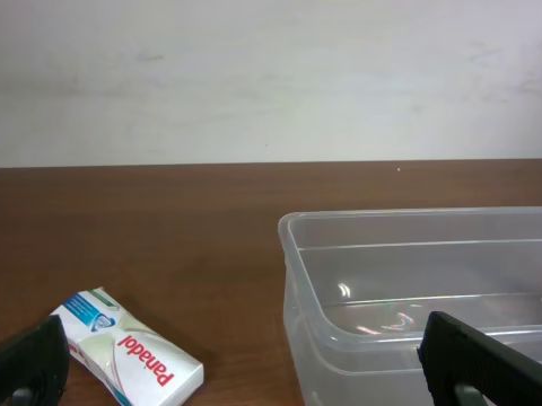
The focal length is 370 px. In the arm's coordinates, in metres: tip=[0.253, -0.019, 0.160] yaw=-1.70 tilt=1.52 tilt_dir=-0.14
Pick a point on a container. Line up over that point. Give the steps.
Container: at (491, 265)
Going straight down, the gripper lands: below the image
Offset right in the image ≈ 0.238 m
Offset up in the image ≈ 0.206 m
Image right, in the arm's axes = (cos(yaw), sin(yaw)) = (cos(-1.70), sin(-1.70)) = (-0.129, -0.992)
Image up, in the arm's axes = (-sin(yaw), cos(yaw)) = (0.992, -0.129)
Move = offset right × image right + offset up × image up = 0.238 × (-0.129, -0.992) + 0.206 × (0.992, -0.129) = (0.174, -0.263) m
Goal = tip + move = (0.253, -0.019) + (0.174, -0.263) = (0.427, -0.282) m
Length of the move = √(0.174² + (-0.263)²) = 0.315 m
Lined up already (within 0.02 m)? 0.315 ≥ 0.02, so no
